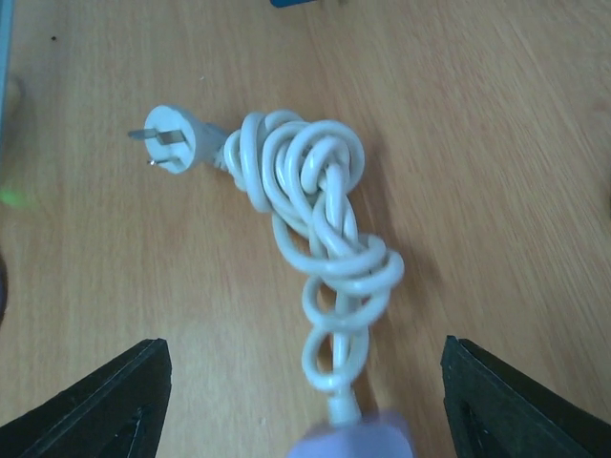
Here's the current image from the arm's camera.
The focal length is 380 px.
Q: Is the gripper pointing at the white adapter at (181, 142) tightly enough, meaning within 4 cm?
A: No.
Q: Is the gripper pointing at the purple power strip at (383, 434) tightly enough, meaning within 4 cm?
A: No.
Q: Say the depth of the white adapter at (181, 142). Round it.
A: Roughly 19 cm.
